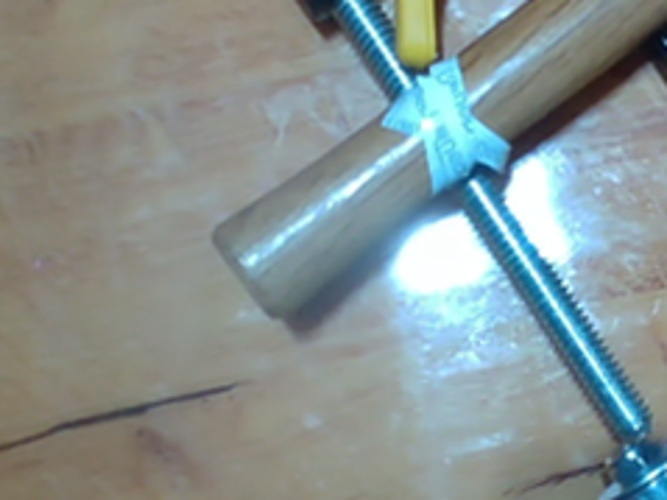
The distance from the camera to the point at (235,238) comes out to 40 cm.
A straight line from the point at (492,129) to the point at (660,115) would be 8 cm long.
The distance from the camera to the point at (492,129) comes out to 40 cm.
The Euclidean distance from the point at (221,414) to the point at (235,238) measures 8 cm.
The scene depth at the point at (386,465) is 44 cm.
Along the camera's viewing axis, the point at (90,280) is 46 cm out.
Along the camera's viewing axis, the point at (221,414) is 45 cm out.
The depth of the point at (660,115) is 44 cm.
